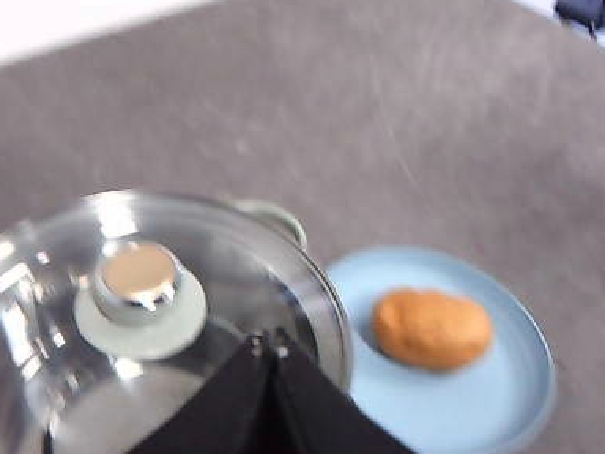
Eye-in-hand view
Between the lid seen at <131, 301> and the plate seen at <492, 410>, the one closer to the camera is the lid.
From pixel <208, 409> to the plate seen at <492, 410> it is 0.501 metres.
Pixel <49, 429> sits 0.434 metres from the camera.
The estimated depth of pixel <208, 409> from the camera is 0.098 metres.
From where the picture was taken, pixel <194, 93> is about 0.814 metres away.
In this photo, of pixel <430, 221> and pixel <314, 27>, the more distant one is pixel <314, 27>.
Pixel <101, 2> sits 0.881 metres from the camera.
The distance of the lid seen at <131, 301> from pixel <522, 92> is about 0.671 metres.
